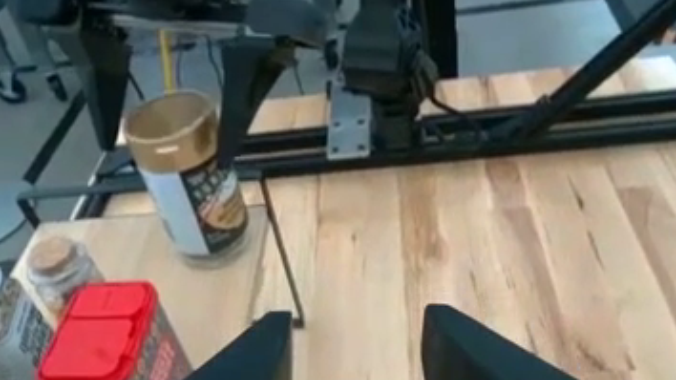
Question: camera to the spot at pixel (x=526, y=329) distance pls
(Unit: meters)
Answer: The depth is 0.533 m.

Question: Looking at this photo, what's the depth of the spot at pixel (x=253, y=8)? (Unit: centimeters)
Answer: Maybe 34.0 cm.

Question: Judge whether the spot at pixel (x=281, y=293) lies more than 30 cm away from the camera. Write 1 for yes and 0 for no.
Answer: 1

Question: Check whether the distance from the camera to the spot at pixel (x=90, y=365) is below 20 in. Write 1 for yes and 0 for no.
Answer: 1

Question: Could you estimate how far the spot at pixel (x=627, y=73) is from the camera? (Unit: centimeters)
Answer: The depth is 81.6 cm.

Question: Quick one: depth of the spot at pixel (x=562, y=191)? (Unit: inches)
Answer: Its depth is about 26.1 in.

